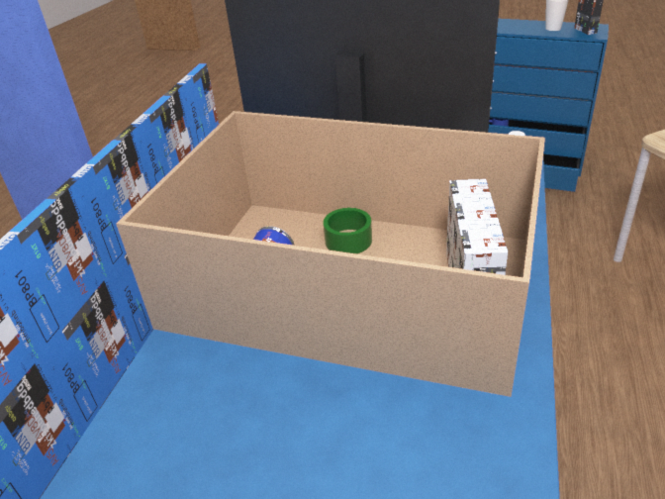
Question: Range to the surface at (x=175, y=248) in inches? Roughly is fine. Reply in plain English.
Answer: 36 in or so.

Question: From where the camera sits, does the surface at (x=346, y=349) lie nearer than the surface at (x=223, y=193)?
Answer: Yes.

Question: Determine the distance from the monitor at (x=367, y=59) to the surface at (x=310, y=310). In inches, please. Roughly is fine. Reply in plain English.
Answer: Somewhere around 24 in.

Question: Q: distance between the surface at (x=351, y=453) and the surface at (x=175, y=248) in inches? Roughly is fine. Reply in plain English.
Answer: I get 15 in.

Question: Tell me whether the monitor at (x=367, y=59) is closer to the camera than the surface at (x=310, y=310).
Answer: No.

